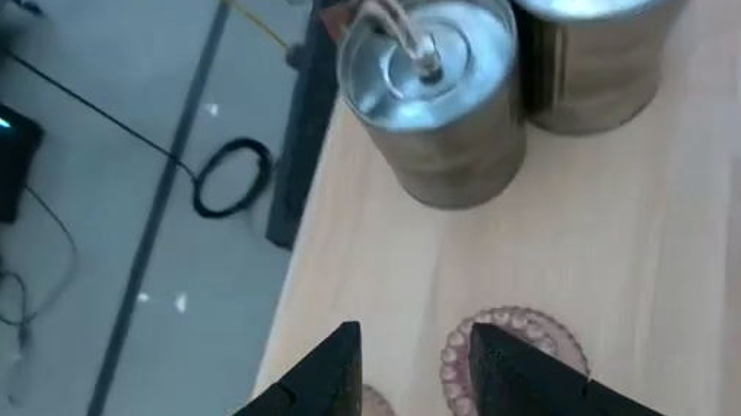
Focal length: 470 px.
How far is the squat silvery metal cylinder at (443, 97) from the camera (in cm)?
19.6
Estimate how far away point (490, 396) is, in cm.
9.0
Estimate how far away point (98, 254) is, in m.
1.75
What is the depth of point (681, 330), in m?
0.34
